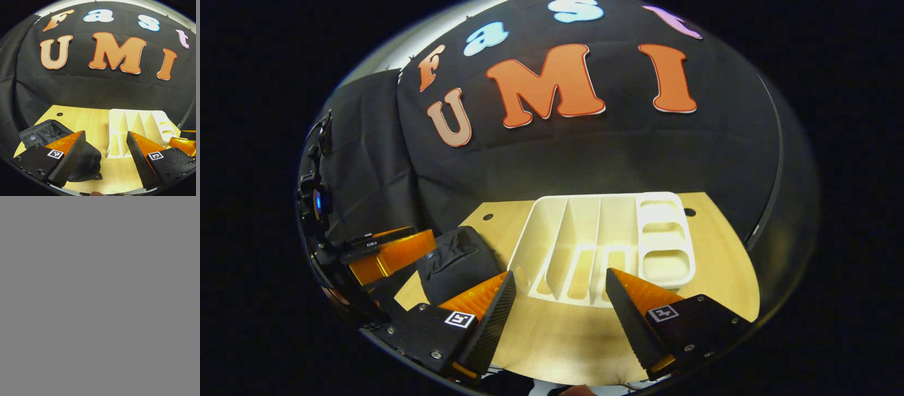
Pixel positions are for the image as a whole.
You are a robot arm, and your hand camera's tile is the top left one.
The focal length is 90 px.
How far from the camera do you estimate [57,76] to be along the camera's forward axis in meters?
0.660

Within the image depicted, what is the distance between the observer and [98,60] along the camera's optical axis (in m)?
0.566

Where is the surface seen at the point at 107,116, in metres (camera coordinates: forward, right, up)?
(0.690, 0.073, -0.170)

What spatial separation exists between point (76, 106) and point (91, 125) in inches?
11.55

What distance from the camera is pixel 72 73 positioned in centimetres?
63.9

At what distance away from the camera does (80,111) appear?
2.435 ft

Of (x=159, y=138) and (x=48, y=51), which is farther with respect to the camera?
(x=48, y=51)

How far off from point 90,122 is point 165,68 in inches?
31.39

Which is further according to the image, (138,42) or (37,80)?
(37,80)

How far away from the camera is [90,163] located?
0.279 m

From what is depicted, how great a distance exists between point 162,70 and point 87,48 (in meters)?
0.623

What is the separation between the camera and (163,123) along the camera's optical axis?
364mm

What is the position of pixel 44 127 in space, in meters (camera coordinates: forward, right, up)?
(0.430, -0.330, -0.195)

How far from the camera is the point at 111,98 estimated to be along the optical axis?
2.353 ft

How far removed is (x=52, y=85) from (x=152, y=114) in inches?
31.92

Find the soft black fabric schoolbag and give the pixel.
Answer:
(46,135)

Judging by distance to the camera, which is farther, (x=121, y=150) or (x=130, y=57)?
(x=130, y=57)

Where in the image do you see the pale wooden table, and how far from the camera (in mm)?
(84, 120), 635 mm

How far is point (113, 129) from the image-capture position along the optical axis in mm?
531
